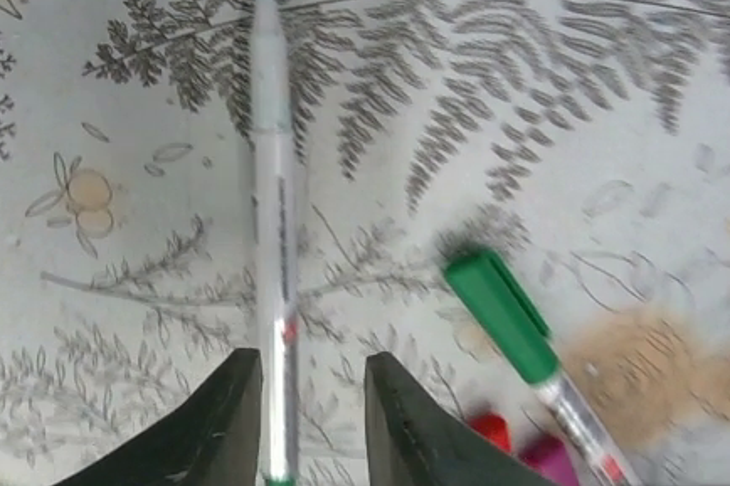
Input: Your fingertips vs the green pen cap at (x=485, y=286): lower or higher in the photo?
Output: lower
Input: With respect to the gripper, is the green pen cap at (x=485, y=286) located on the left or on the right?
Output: right
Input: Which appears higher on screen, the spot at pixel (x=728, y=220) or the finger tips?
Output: the spot at pixel (x=728, y=220)
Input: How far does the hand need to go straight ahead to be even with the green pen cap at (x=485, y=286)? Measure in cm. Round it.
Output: 3 cm
